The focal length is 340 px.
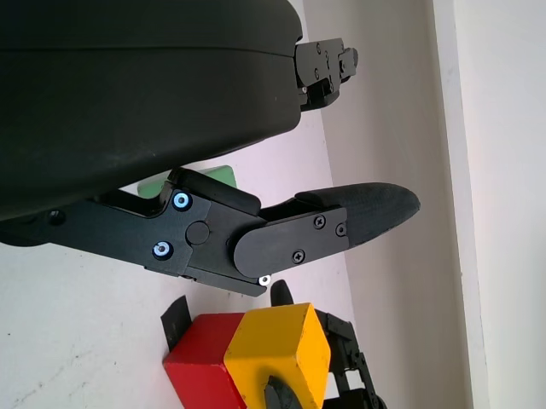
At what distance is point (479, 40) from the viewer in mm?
537

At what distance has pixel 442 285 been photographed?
69.3 cm

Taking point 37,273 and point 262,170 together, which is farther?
point 262,170

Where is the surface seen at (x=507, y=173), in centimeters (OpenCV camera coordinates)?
(40.9, -4.9, 58.1)

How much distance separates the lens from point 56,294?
0.163 meters

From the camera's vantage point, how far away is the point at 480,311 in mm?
661

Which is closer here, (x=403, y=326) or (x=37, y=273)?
(x=37, y=273)

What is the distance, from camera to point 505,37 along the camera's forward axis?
1.723ft

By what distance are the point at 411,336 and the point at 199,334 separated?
0.664m

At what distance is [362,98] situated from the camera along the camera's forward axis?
64.1 centimetres

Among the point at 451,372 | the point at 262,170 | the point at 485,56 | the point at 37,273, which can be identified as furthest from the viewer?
the point at 451,372

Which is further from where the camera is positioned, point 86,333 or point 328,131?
point 328,131

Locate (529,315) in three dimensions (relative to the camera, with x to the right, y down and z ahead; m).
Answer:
(0.491, 0.220, 0.636)

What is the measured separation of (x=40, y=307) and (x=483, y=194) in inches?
26.30

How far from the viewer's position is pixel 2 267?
0.467ft

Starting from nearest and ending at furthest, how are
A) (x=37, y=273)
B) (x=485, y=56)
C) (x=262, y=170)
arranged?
1. (x=37, y=273)
2. (x=262, y=170)
3. (x=485, y=56)

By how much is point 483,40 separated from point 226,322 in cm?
58.9

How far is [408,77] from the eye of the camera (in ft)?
1.974

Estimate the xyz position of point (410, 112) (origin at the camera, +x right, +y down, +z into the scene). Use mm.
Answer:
(255, -166, 618)

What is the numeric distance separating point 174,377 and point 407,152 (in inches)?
22.41

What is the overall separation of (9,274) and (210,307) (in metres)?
0.158

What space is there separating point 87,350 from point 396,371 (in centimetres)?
80.1

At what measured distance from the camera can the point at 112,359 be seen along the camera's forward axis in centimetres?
18.8
